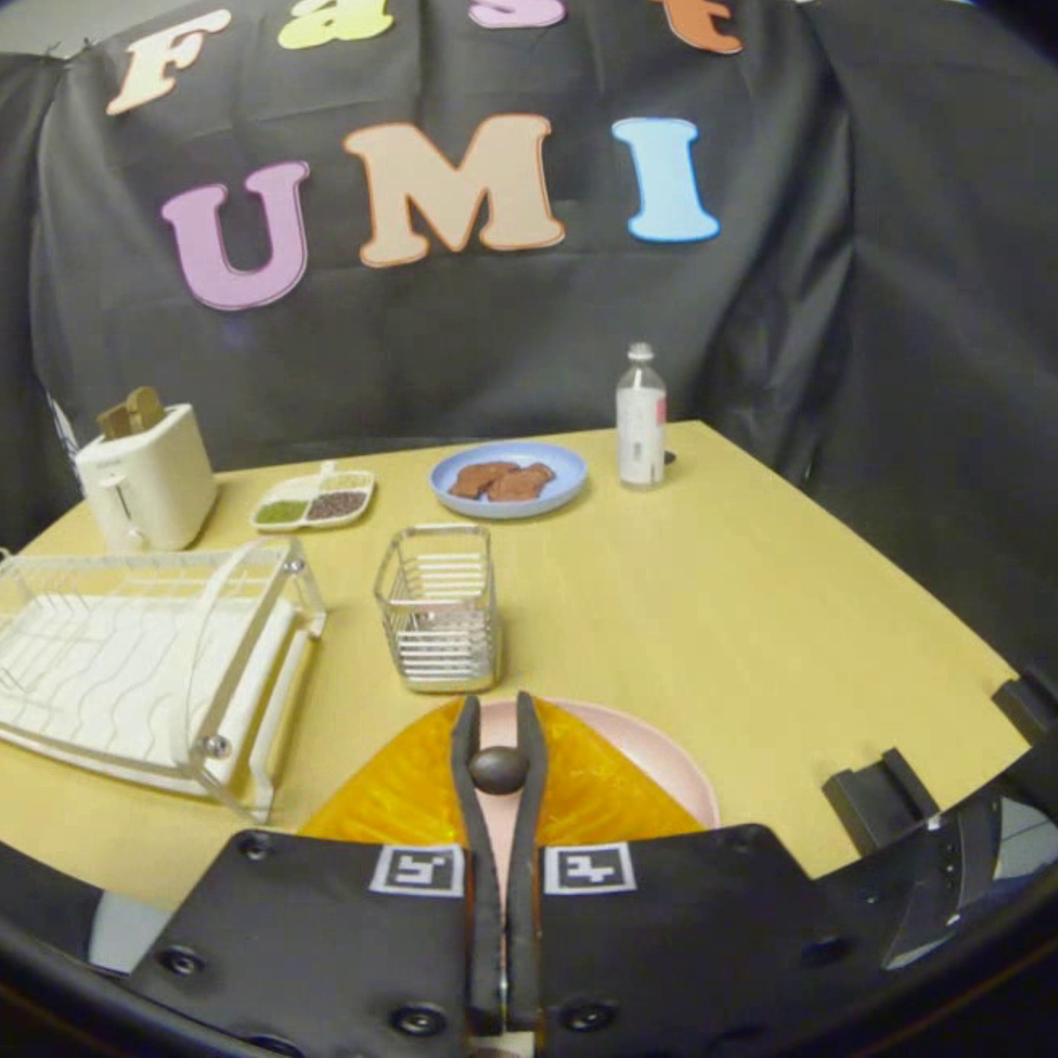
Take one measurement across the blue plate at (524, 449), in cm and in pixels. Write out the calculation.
Actual size ≈ 21.1 cm
Edges: (430, 480), (585, 480)
Size in pixels = 585 - 430 = 155 px
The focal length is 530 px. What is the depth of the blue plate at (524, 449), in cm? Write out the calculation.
Depth = focal length · actual size / size in pixels = 530 · 21.1 / 155 = 72.1 cm
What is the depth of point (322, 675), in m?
0.412
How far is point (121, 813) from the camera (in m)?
0.249
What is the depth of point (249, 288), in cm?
81.9
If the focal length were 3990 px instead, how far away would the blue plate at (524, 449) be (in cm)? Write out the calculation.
Depth = focal length · actual size / size in pixels = 3990 · 21.1 / 155 = 543.2 cm
